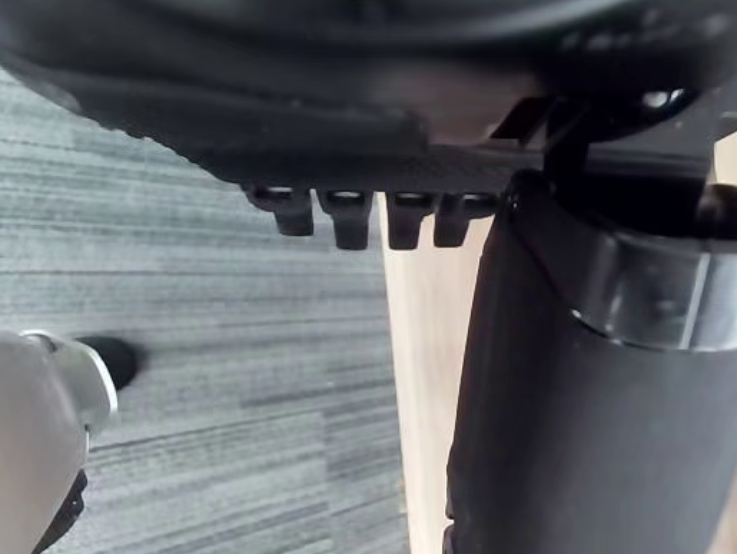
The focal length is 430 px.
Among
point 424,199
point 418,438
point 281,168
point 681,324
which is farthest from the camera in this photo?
point 418,438

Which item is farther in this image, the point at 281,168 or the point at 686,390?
the point at 281,168

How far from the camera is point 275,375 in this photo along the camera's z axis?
1.864 ft

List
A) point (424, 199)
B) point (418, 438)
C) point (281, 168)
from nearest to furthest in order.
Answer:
point (281, 168) < point (424, 199) < point (418, 438)

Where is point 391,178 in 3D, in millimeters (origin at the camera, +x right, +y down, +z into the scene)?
(5, -23, 103)

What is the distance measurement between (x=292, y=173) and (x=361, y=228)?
0.076 meters

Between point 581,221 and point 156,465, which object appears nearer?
point 581,221

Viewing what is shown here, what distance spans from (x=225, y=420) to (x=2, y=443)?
435 millimetres

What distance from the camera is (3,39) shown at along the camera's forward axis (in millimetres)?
48

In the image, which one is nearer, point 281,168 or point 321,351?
point 281,168

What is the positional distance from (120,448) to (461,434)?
52.7 centimetres

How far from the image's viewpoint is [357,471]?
0.590 meters

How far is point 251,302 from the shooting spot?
0.573m

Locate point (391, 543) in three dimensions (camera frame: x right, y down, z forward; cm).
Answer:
(3.2, 38.5, 59.3)

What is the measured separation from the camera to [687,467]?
0.136ft

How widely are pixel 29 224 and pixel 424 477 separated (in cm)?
55.6

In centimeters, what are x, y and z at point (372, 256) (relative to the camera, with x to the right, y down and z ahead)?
(0.7, -3.0, 66.9)

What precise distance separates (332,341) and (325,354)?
0.021 m

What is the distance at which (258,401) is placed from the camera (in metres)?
0.552

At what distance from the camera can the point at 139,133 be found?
71 millimetres

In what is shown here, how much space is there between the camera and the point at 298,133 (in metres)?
0.065

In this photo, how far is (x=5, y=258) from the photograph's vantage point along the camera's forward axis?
473 millimetres

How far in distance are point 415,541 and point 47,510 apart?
58.5cm
